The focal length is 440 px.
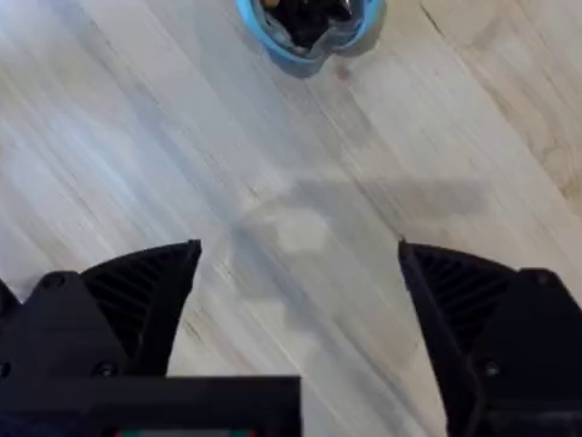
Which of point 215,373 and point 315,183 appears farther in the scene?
point 215,373

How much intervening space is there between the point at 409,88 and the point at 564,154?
145mm

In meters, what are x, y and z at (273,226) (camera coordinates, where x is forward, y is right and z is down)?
(0.398, -0.016, 0.007)

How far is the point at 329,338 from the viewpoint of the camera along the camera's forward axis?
1.335ft

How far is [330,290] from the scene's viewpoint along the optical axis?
1.317 ft

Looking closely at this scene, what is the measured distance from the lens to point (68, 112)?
39.7 centimetres

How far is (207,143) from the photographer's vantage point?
0.393 m

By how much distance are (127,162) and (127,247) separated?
0.077 m

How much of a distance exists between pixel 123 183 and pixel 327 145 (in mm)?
187

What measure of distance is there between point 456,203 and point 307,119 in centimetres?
14.9

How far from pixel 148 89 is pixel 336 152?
17.4 centimetres

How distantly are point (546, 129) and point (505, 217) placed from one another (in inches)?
3.24

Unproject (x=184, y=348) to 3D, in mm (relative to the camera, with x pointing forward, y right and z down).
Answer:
(416, -99, 121)

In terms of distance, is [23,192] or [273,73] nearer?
[273,73]

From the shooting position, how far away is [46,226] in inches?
16.18

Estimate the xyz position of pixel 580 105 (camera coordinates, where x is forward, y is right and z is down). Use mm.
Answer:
(371, 244, -96)

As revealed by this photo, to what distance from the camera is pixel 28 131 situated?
401 millimetres

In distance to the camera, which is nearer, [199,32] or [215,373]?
[199,32]

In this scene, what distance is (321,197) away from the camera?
392 mm

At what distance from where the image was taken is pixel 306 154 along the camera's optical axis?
38.9 cm

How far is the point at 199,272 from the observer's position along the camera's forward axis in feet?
1.334
